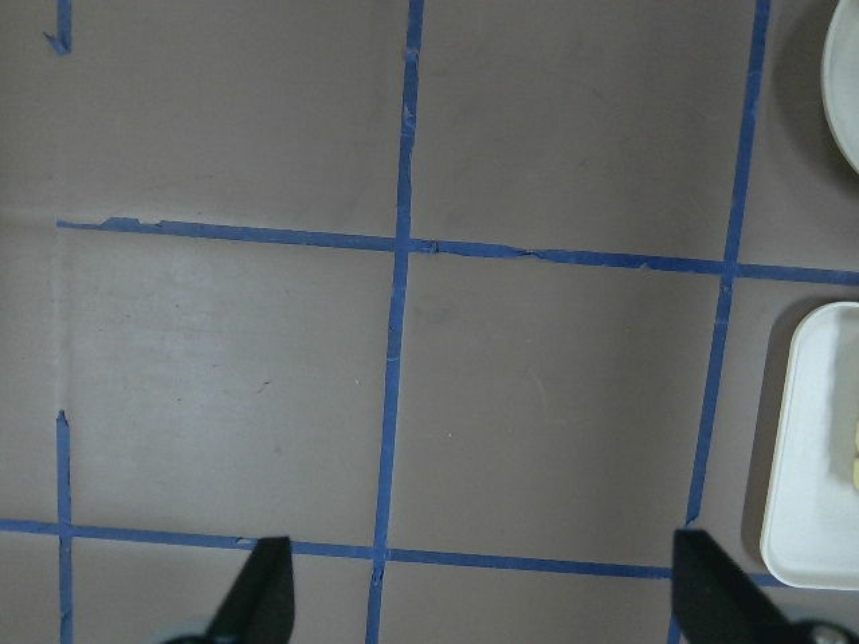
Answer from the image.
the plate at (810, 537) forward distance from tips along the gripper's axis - 30.8 centimeters
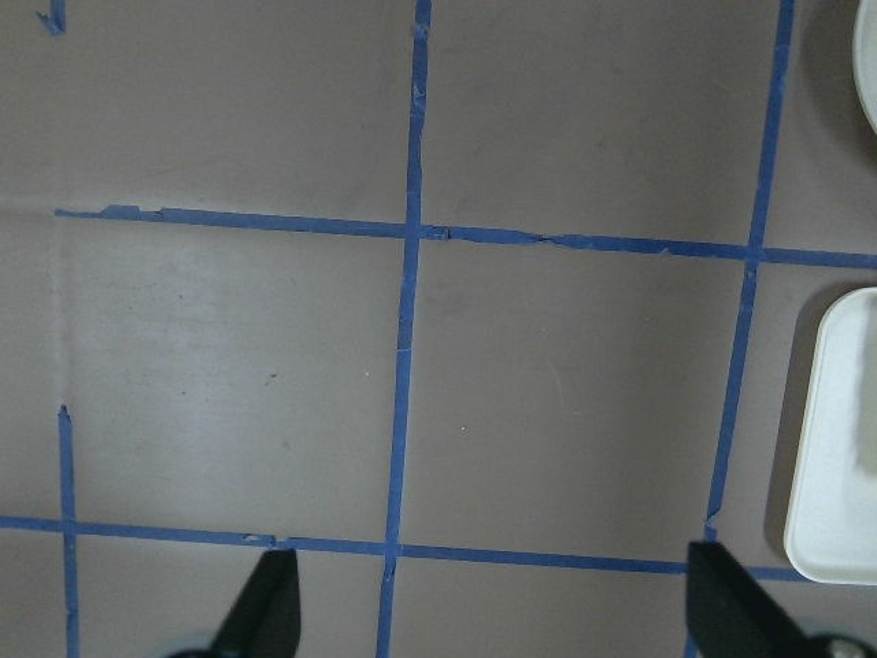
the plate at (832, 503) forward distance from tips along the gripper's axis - 30.2 centimeters
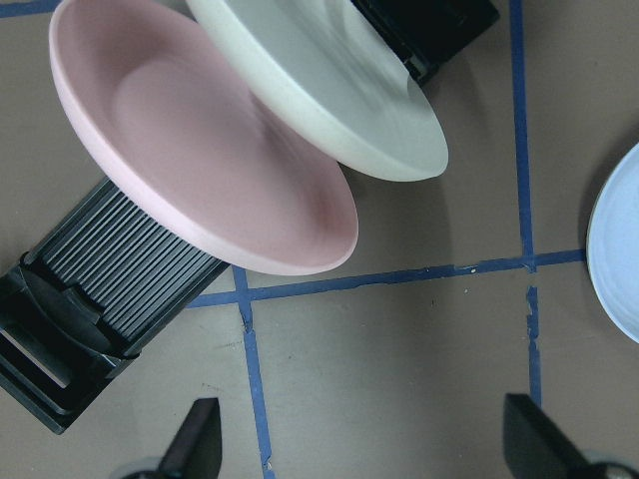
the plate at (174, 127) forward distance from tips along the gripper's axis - 10.5 centimeters
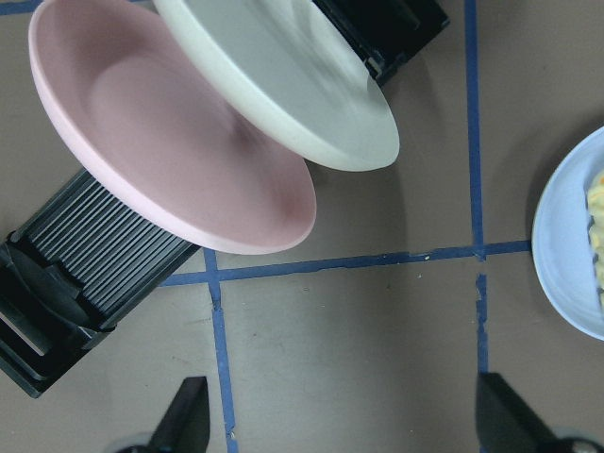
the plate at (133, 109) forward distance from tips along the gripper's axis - 11.0 centimeters
